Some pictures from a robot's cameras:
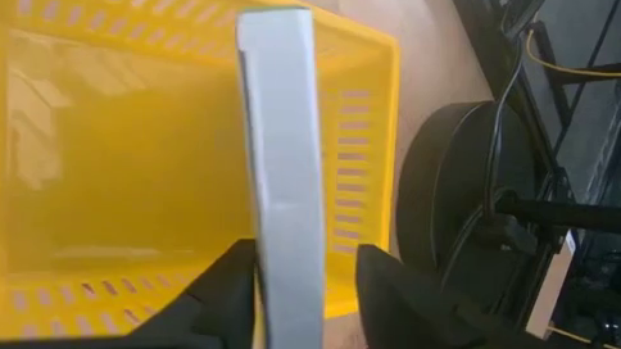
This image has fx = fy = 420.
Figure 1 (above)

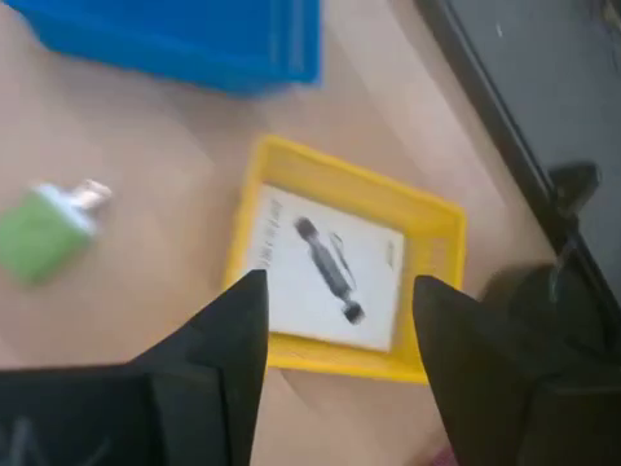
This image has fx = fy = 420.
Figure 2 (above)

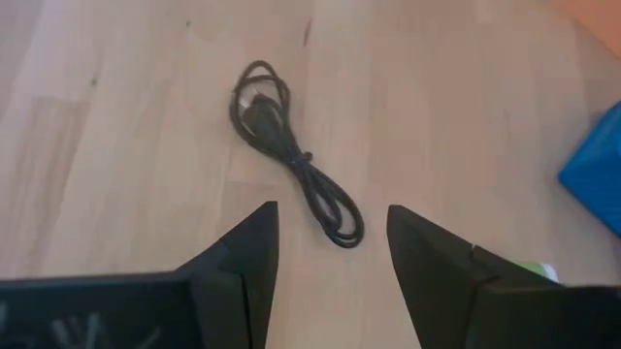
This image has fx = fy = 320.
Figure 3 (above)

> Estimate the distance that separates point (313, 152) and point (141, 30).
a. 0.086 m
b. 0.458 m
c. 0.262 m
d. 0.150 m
d
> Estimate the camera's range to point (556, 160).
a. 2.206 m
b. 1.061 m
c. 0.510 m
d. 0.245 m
d
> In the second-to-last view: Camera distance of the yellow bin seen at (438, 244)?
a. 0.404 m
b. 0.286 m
b
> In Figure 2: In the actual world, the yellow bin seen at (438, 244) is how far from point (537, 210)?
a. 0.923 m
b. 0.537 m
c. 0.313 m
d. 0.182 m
d
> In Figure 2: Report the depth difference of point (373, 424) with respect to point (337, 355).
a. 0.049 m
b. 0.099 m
a
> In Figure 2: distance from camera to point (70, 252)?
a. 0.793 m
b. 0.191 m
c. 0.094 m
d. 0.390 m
b
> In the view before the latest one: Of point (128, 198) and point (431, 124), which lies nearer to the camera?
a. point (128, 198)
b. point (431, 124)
a
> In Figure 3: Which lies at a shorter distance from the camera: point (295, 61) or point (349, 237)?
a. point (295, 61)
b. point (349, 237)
b
